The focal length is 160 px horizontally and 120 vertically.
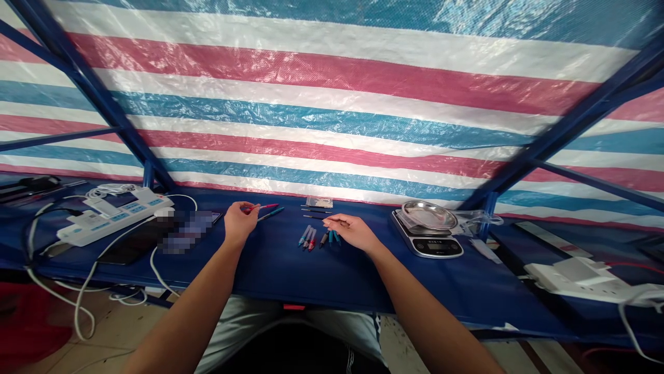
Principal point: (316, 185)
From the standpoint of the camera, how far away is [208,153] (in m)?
0.57

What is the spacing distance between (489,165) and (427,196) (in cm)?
19.5

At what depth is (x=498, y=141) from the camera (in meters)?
0.41

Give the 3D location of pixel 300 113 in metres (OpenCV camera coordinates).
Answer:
(-0.045, -0.278, 0.468)

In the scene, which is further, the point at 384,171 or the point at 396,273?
the point at 384,171

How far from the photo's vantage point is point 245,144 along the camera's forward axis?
1.813ft

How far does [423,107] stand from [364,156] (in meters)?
0.21

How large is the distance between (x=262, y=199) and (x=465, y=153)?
69.1 centimetres

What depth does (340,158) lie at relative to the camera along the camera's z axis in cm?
55.7

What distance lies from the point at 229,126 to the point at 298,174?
11.79 inches

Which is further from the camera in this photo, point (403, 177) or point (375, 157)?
point (403, 177)

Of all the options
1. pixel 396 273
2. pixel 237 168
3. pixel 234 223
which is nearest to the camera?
pixel 396 273

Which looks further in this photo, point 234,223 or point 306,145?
point 306,145

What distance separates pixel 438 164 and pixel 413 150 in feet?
0.40

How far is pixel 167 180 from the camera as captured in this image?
62.7 cm

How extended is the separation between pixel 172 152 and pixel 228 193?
0.865 feet

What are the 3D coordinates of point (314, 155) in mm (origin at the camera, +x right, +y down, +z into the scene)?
(-7, -143, 559)

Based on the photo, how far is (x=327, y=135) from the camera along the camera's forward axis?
50.1cm

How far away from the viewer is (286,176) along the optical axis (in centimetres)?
61.7

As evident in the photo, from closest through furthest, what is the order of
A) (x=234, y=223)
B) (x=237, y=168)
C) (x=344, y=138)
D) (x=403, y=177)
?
(x=234, y=223) < (x=344, y=138) < (x=403, y=177) < (x=237, y=168)

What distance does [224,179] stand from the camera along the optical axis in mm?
652

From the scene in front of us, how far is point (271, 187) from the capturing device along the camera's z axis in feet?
2.11

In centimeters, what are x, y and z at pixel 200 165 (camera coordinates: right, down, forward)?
(-43.7, -10.4, 61.1)
